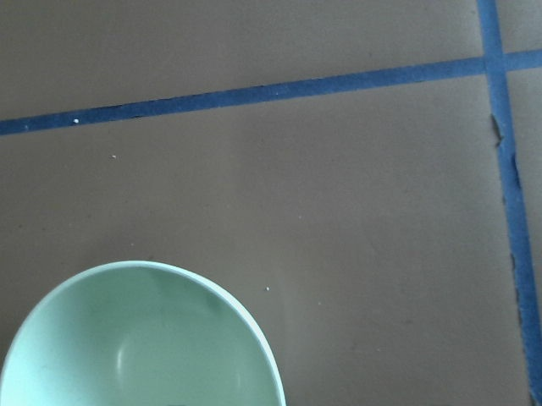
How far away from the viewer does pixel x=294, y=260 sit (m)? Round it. 0.23 m
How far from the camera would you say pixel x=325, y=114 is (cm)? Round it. 23 cm
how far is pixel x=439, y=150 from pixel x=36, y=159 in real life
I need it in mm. 247 mm
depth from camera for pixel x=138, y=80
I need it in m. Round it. 0.25 m
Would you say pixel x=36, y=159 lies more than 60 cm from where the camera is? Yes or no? no
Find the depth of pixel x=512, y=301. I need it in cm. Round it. 21 cm
